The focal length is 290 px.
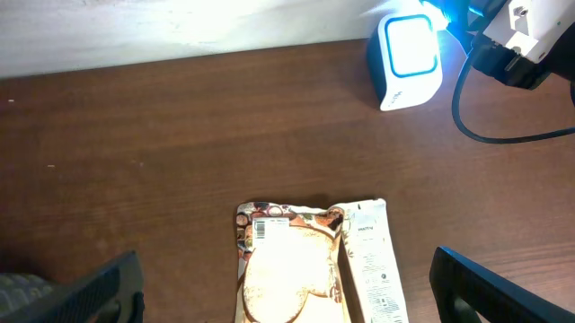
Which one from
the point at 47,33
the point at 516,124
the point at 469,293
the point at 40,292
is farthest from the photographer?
the point at 516,124

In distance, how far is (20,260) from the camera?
0.379m

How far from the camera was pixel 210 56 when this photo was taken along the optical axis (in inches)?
18.94

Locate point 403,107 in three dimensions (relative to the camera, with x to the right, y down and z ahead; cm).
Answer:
(18.9, -9.1, 47.7)

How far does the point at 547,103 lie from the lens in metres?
0.503

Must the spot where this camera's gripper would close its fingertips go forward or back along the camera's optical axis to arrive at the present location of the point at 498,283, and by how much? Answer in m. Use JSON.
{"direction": "back", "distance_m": 0.025}

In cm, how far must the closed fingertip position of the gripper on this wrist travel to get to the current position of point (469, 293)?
5.2

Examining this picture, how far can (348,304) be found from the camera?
0.372 meters

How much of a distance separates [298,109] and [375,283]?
0.901ft

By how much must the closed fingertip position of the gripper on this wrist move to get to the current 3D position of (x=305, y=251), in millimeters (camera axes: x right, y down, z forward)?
(23, 84, 289)

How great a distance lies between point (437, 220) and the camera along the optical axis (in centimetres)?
43.4

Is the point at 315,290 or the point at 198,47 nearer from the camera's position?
the point at 315,290

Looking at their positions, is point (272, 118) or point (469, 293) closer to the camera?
point (469, 293)

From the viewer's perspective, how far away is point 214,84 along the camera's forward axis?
468mm

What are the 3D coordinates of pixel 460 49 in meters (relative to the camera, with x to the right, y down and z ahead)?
(0.309, -0.203, 0.520)

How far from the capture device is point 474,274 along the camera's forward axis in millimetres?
76

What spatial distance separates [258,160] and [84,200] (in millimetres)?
251

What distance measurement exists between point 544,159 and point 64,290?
62.5 cm

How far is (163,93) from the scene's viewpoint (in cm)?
45.8

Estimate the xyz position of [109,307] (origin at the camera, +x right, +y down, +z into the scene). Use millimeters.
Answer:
(-51, 41, 81)

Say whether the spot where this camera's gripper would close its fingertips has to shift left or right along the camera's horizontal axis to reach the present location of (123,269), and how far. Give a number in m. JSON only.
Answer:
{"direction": "left", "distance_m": 0.047}

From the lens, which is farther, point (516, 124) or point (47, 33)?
point (516, 124)

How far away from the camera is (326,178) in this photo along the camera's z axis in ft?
1.442

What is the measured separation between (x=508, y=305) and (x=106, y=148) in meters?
0.487

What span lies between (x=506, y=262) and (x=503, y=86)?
29.8 cm

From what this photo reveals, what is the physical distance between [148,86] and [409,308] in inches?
19.94

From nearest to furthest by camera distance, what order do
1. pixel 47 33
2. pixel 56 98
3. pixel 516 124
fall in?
1. pixel 47 33
2. pixel 56 98
3. pixel 516 124
